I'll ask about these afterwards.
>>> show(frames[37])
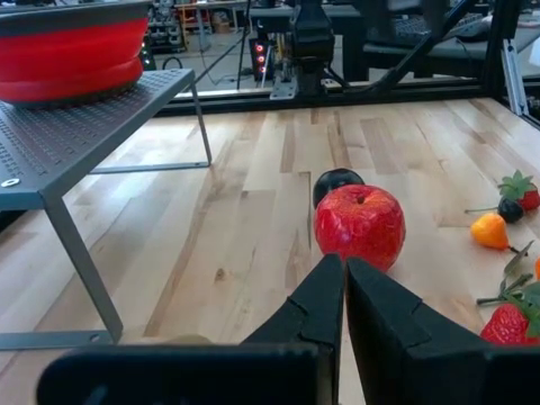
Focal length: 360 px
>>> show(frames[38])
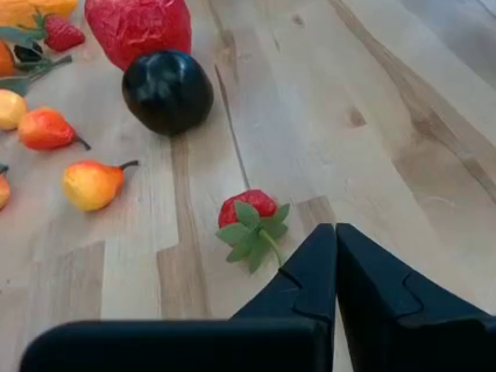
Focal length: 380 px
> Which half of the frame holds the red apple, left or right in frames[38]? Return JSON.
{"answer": "left"}
